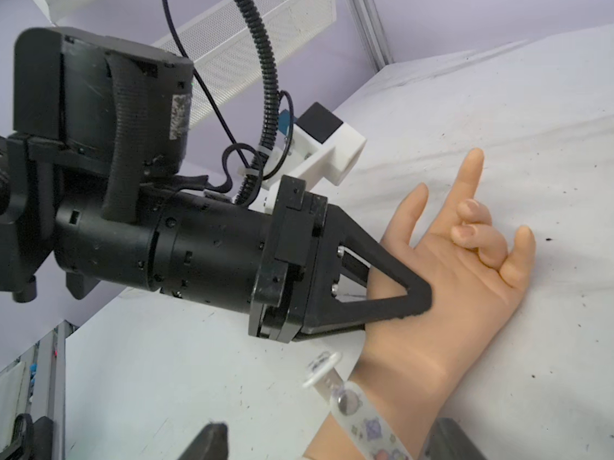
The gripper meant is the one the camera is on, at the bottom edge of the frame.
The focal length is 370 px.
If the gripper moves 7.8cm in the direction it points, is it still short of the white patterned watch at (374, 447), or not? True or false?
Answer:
false
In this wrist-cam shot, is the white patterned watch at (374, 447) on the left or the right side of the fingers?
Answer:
right
